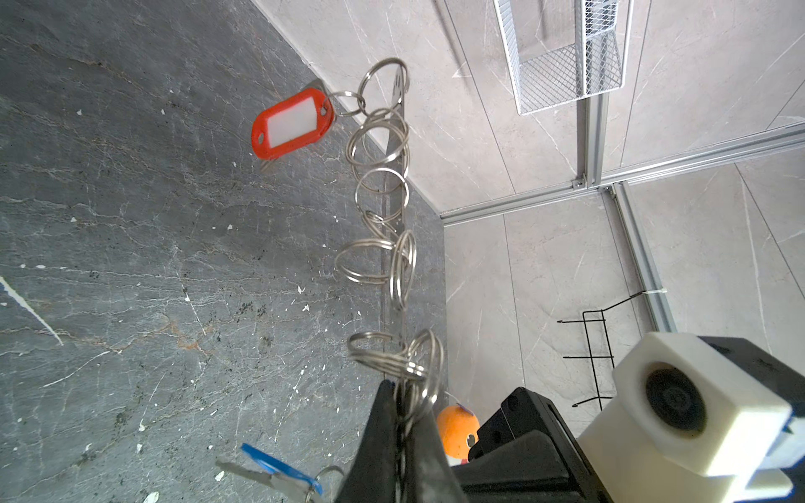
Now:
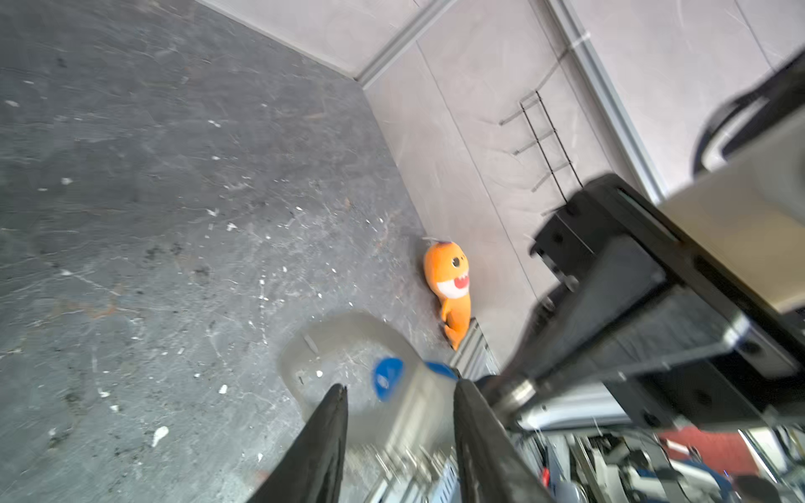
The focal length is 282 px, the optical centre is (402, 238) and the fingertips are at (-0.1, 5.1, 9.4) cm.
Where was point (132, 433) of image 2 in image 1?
[133, 485]
